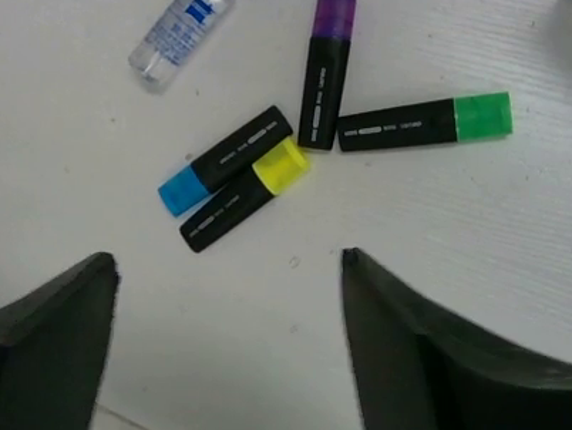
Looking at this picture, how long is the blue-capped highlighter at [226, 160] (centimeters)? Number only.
10.4
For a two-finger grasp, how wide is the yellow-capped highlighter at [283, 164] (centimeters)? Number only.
2.5
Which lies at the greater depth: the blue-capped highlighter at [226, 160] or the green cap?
blue-capped highlighter
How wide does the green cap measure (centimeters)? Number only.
3.1
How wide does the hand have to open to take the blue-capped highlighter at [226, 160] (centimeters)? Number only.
2.6
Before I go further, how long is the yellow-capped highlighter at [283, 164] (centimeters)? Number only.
10.4
